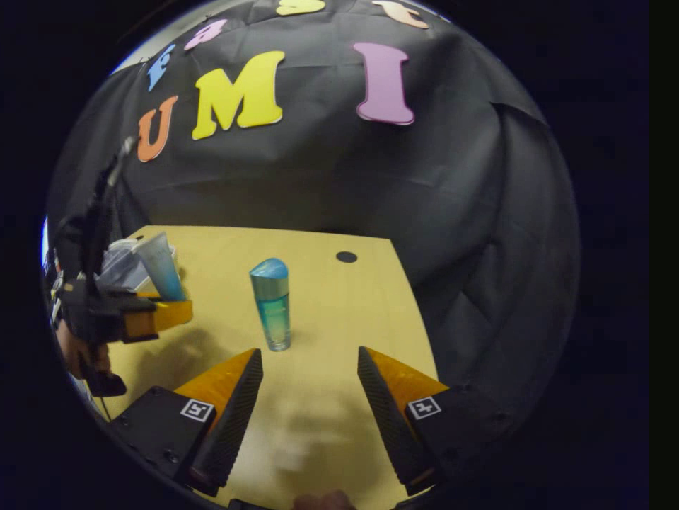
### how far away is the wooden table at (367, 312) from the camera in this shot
0.426 metres

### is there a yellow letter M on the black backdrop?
Yes, a yellow M is on the backdrop.

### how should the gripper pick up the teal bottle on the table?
Close the jaws gently around the sides of its body and keep it upright so it doesn't tip.

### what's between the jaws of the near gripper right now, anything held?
nothing, jaws are open and empty

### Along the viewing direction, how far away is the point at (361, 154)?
0.663 metres

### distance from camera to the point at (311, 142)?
0.643 metres

